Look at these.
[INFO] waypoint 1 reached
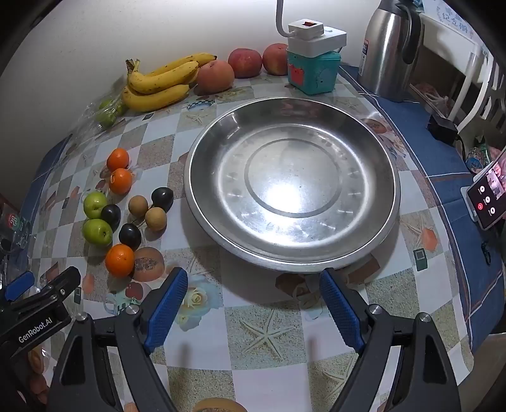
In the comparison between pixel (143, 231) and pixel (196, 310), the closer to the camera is pixel (196, 310).
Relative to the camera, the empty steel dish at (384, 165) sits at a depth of 180mm.
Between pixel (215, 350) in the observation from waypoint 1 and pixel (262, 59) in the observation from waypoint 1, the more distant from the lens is pixel (262, 59) in the observation from waypoint 1.
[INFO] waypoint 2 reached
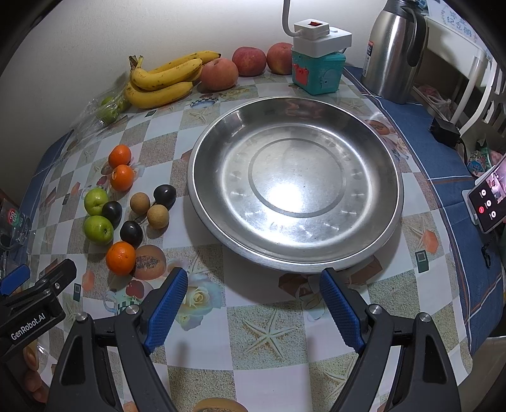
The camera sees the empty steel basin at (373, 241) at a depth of 142mm.
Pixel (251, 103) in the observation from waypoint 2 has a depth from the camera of 232mm.
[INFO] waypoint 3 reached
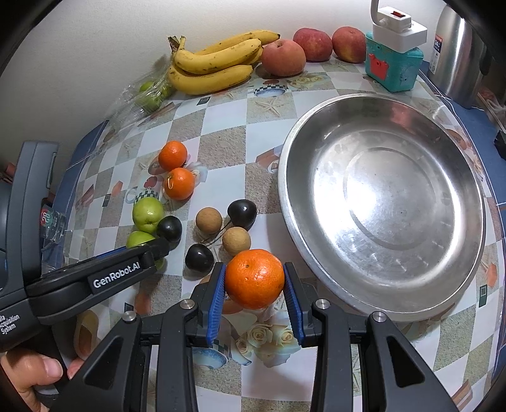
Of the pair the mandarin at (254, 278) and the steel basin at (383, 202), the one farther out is the steel basin.
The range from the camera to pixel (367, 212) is 160mm.
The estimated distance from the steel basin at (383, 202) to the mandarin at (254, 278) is 148mm.
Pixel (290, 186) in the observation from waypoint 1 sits 210mm from the camera.
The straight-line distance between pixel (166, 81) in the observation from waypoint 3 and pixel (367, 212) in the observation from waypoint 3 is 410mm.
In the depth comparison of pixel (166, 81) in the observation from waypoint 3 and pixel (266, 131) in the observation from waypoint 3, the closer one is pixel (266, 131) in the observation from waypoint 3.
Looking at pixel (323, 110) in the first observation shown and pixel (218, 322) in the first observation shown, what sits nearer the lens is pixel (218, 322) in the first observation shown.
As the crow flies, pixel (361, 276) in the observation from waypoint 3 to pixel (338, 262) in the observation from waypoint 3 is 26mm.
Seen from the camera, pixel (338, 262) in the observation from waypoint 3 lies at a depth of 147mm.
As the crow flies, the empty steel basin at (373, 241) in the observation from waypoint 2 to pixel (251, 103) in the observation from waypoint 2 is 223mm.
